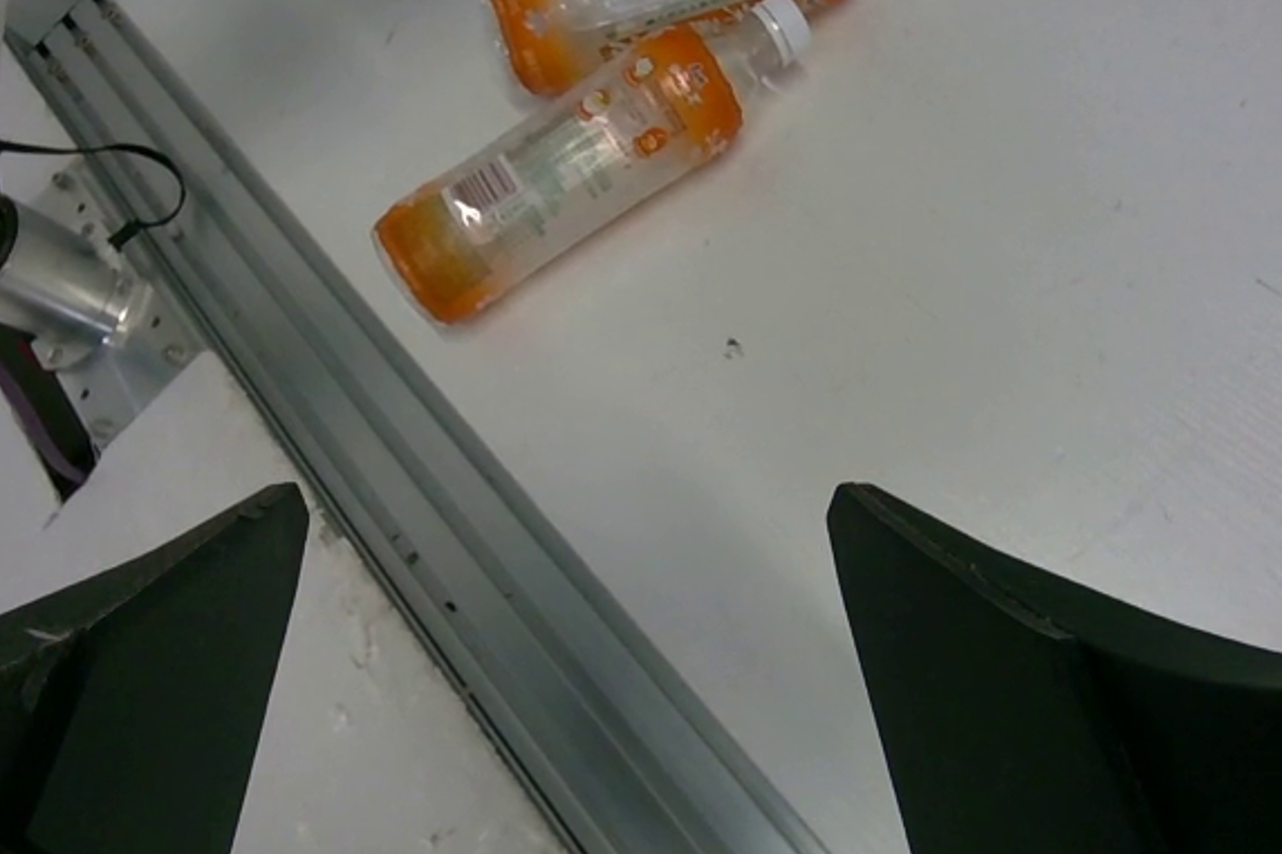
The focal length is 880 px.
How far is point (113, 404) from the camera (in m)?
0.509
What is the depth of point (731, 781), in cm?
34.9
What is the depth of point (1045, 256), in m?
0.367
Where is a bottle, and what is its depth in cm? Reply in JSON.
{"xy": [657, 113], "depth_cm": 39.0}
